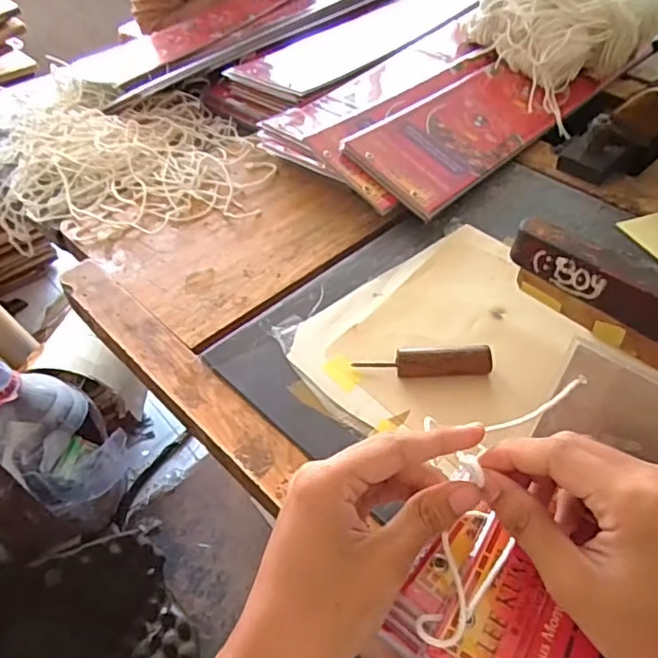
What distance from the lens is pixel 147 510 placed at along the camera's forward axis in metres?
1.238

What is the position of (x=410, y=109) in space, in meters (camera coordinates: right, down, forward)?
(0.085, -0.230, 0.594)

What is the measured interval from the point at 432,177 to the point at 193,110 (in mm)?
322

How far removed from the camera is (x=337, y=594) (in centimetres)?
23.6

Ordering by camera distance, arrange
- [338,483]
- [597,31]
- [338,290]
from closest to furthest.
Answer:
[338,483], [338,290], [597,31]

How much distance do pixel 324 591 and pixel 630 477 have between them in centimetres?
13.3

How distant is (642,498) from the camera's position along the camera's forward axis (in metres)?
0.222

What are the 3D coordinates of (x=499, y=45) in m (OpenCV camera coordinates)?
(0.204, -0.340, 0.677)

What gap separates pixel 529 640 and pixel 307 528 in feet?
0.385

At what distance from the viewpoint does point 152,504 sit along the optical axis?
4.098ft

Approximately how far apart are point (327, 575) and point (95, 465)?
0.959m

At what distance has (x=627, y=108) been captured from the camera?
556 mm

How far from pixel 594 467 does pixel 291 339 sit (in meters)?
0.243

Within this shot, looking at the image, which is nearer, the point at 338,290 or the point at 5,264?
the point at 338,290

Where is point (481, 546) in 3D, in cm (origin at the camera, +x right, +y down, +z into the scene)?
(7.7, 11.0, 28.8)

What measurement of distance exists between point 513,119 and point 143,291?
44.3 centimetres

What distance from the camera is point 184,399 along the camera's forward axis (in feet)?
1.306

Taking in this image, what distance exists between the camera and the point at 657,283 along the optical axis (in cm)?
34.2

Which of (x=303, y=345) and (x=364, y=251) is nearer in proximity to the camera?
(x=303, y=345)

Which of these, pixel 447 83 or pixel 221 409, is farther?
pixel 447 83

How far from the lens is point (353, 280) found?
1.568ft

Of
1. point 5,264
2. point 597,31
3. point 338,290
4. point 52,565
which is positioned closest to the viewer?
point 338,290

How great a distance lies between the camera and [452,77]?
2.199 feet
